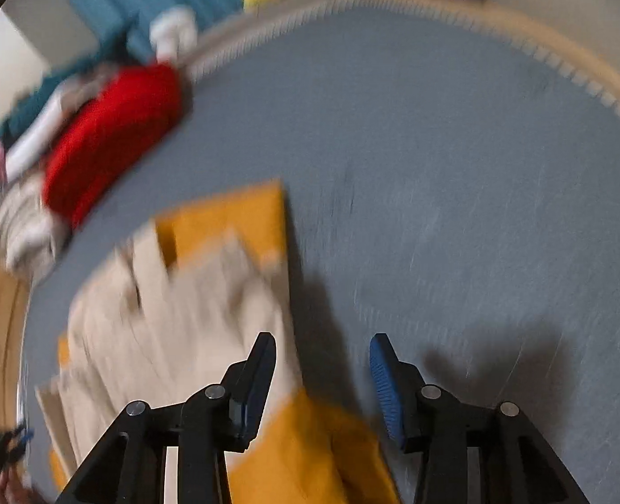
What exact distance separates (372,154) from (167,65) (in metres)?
1.003

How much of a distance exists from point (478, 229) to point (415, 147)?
129 millimetres

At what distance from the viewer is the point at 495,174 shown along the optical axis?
0.236 metres

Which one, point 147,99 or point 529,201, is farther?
point 147,99

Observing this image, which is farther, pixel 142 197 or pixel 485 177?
pixel 142 197

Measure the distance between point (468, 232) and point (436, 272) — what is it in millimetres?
52

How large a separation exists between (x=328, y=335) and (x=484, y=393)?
0.144m

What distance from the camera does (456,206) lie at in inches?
9.50

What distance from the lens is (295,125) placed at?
1.337 feet

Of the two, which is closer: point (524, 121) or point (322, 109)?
point (524, 121)

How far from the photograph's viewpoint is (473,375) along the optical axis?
171 mm

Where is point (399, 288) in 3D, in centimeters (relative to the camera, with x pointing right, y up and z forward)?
(7.8, -3.1, 23.0)

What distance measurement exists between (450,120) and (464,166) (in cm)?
8.6

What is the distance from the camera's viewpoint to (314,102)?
0.422 metres

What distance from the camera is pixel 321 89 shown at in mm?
436

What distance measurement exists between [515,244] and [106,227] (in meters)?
0.836

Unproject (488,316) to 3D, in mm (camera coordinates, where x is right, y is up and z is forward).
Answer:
(145, -51, 187)

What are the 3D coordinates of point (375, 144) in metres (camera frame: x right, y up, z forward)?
(0.080, 0.134, 0.318)

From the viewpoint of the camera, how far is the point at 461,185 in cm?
24.8

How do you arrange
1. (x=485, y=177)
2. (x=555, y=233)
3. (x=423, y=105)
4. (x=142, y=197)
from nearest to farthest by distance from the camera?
(x=555, y=233) < (x=485, y=177) < (x=423, y=105) < (x=142, y=197)

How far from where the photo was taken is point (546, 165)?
212 mm

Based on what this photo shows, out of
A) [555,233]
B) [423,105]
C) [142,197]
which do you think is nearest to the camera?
[555,233]

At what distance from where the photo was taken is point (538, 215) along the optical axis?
19.8 centimetres
